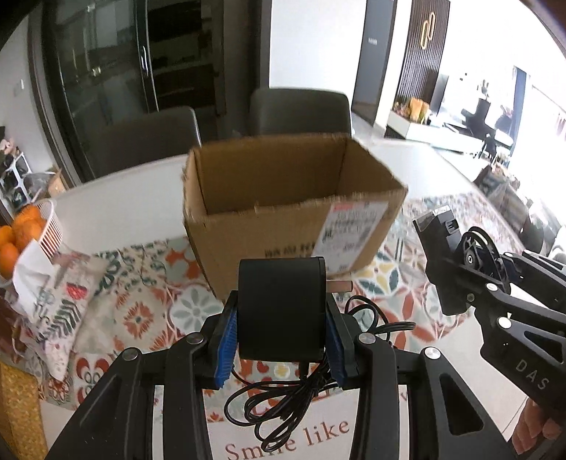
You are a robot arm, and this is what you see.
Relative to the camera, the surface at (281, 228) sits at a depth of 20.9 centimeters.
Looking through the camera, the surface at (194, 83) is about 240.1 centimeters away.
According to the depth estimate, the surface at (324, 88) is 126.6 centimeters from the camera.
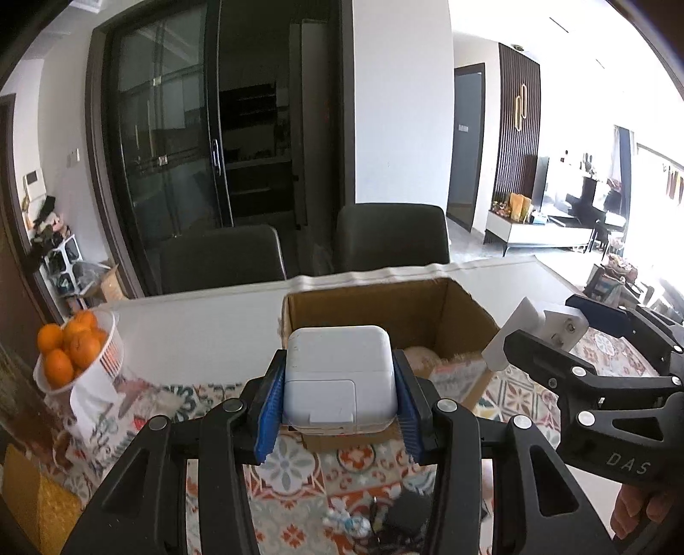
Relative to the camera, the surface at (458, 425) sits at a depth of 6.2 centimeters.
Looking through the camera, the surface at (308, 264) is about 182.4 centimeters away.
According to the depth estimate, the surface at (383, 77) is 101.3 centimeters from the camera.
